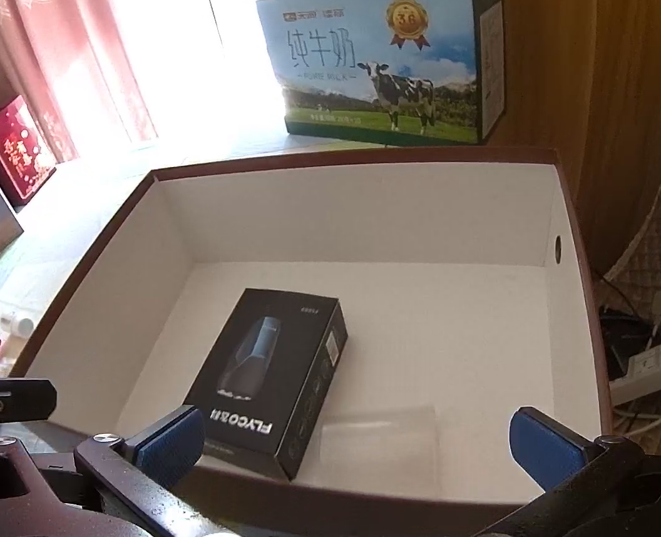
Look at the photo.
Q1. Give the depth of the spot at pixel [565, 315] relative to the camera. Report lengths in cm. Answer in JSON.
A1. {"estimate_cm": 26.5}

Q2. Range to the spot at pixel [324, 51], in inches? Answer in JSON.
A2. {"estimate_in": 19.9}

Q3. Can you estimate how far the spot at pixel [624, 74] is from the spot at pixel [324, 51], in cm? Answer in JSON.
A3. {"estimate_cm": 46.2}

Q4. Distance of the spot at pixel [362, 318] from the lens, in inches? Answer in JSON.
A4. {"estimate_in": 14.6}

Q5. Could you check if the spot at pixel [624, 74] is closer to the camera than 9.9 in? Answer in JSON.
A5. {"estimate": false}

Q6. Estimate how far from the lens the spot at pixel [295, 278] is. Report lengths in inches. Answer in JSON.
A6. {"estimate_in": 16.6}

